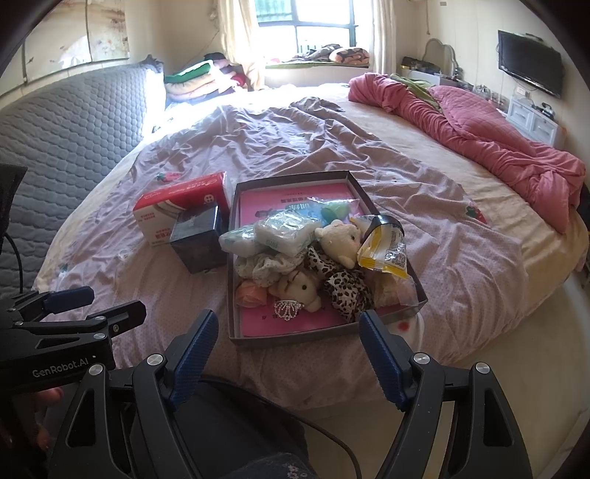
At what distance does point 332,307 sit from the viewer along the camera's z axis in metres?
0.250

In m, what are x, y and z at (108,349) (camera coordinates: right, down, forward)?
(-0.090, 0.048, 0.078)

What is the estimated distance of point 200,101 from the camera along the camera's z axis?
1496 millimetres

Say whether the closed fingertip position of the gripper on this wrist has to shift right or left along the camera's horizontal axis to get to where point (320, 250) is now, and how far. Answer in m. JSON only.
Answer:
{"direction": "right", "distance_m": 0.033}

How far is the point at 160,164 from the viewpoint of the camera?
622mm

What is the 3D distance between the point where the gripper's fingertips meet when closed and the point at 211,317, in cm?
4.6

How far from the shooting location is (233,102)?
1.238 meters

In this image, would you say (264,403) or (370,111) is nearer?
(264,403)

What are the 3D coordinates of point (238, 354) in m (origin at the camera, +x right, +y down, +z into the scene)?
(-0.060, 0.118, 0.241)

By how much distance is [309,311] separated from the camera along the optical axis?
9.84 inches

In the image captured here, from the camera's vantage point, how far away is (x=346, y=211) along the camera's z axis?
0.321m

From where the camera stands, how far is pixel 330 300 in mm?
254

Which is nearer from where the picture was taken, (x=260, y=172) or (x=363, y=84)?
(x=260, y=172)

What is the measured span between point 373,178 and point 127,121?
4.219 ft

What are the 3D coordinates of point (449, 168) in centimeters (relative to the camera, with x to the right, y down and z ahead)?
(44.8, -23.8, 49.6)

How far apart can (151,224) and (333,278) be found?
31.7cm

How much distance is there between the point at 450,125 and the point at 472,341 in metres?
0.792

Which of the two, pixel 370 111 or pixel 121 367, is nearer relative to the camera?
pixel 121 367

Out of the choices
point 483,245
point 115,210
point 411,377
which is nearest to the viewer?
point 411,377

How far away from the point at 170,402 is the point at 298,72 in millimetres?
3162

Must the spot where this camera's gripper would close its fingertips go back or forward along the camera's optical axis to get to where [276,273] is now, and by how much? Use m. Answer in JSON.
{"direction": "forward", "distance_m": 0.123}

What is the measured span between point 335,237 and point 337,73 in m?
3.096

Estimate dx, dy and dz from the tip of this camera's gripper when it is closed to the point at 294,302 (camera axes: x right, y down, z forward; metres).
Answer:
(0.003, 0.017, 0.109)

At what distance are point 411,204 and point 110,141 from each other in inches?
48.21

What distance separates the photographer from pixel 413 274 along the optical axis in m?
0.251

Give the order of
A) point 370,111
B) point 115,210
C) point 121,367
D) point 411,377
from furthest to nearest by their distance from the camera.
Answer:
point 370,111 > point 115,210 > point 121,367 > point 411,377

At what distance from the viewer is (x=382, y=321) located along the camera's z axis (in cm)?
23.0
